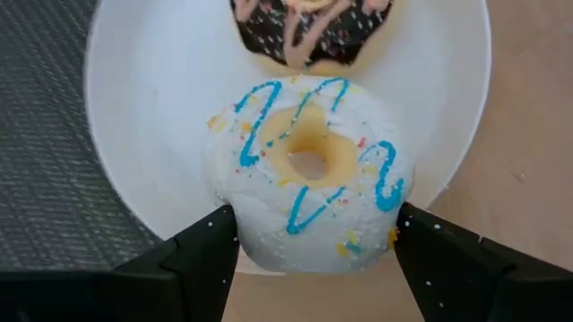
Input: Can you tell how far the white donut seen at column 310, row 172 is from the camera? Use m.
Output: 0.095 m
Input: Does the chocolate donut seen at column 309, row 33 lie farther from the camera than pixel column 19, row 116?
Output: no
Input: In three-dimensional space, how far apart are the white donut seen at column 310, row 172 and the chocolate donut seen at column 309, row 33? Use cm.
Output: 6.8 cm
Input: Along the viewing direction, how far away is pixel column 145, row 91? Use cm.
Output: 15.7 cm
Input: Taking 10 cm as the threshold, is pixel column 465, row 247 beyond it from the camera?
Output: no
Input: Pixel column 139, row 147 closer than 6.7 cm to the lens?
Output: no
